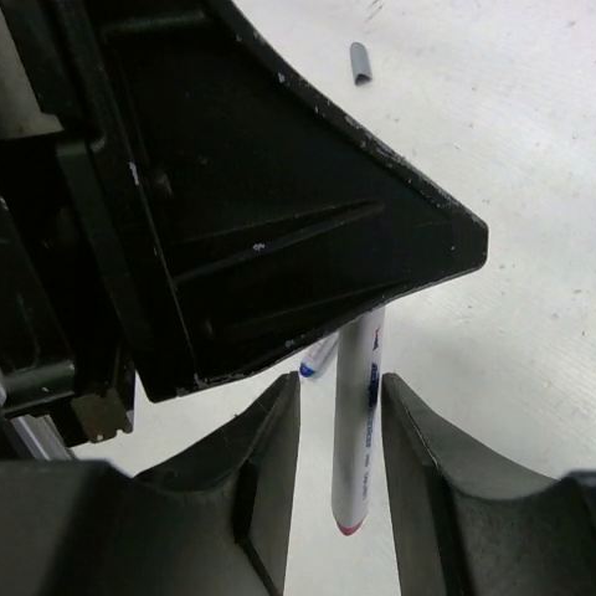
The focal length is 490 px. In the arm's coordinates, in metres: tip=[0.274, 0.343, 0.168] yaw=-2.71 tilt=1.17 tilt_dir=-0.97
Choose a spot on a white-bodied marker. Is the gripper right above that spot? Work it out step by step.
White-bodied marker: at (359, 338)
Spot straight below the gripper: (338, 364)
Offset right in the picture ≈ 0.014 m
Offset up in the picture ≈ 0.004 m
Picture right, in the arm's axes = (cos(yaw), sin(yaw)) = (cos(-2.71), sin(-2.71)) = (-0.908, -0.418)
Picture up, in the arm's axes = (-sin(yaw), cos(yaw)) = (0.418, -0.908)
Move = offset right × picture right + offset up × picture up = 0.014 × (-0.908, -0.418) + 0.004 × (0.418, -0.908) = (-0.011, -0.009) m
Target = tip + move = (0.274, 0.343) + (-0.011, -0.009) = (0.263, 0.334) m
Distance to move = √((-0.011)² + (-0.009)²) = 0.014 m
Lined up (within 0.02 m)? 0.014 < 0.02, so yes
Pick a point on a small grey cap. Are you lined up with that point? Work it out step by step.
Small grey cap: at (361, 67)
Spot straight below the gripper: (338, 364)
Offset right in the picture ≈ -0.040 m (measured parallel to the ground, though from here the point appears right of the landing spot)
Offset up in the picture ≈ 0.240 m
Picture right, in the arm's axes = (cos(yaw), sin(yaw)) = (cos(-2.71), sin(-2.71)) = (-0.908, -0.418)
Picture up, in the arm's axes = (-sin(yaw), cos(yaw)) = (0.418, -0.908)
Move = offset right × picture right + offset up × picture up = -0.040 × (-0.908, -0.418) + 0.240 × (0.418, -0.908) = (0.137, -0.201) m
Target = tip + move = (0.274, 0.343) + (0.137, -0.201) = (0.411, 0.142) m
Distance to move = √(0.137² + (-0.201)²) = 0.243 m
Lined up (within 0.02 m)? 0.243 ≥ 0.02, so no
